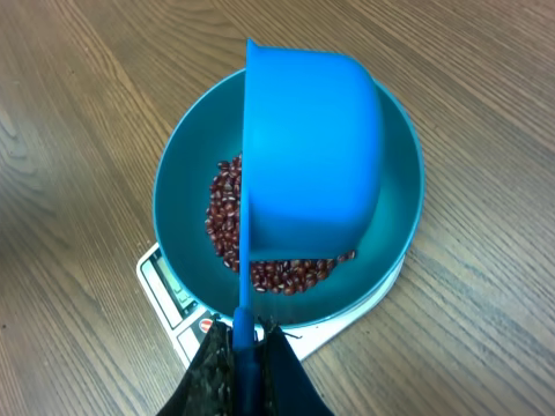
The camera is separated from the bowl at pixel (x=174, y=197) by 0.261 m.
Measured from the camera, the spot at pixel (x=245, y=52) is 0.380 m away.
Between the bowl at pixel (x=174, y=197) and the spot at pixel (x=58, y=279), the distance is 0.217 m.
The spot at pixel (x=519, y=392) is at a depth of 0.251 m.
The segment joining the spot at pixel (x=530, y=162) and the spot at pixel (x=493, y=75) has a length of 0.076 m.
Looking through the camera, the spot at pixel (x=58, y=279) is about 0.383 m away.
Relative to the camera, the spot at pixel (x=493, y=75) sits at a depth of 0.304 m.
